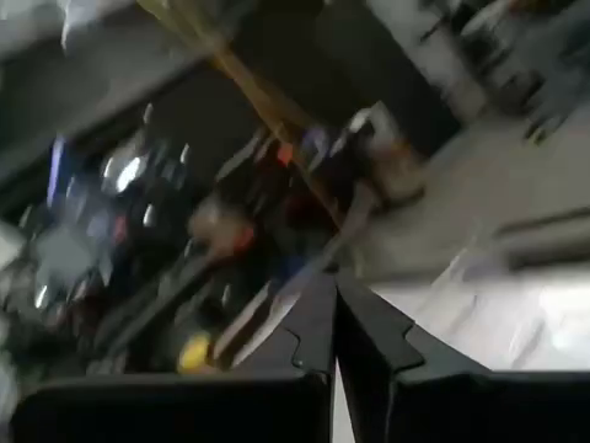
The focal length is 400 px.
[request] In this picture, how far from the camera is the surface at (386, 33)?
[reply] about 307 cm
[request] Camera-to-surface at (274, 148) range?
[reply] about 283 cm
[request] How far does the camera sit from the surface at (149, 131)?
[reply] about 293 cm
